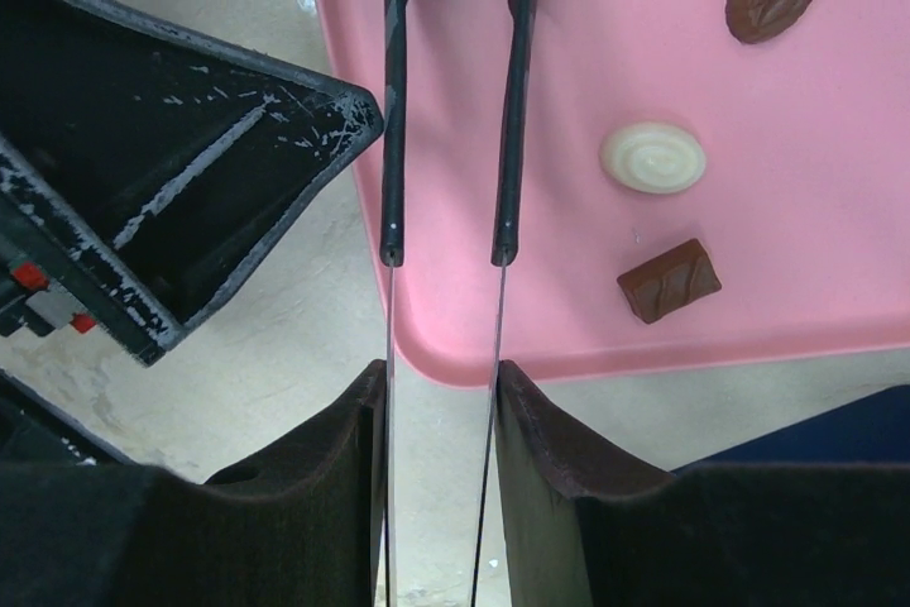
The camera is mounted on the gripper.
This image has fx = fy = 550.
Please report the left/right offset of the brown bar at (674, 278) from the gripper.
right by 91 mm
How close are the fingertips to the pink tray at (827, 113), distance-wise?
~175 mm
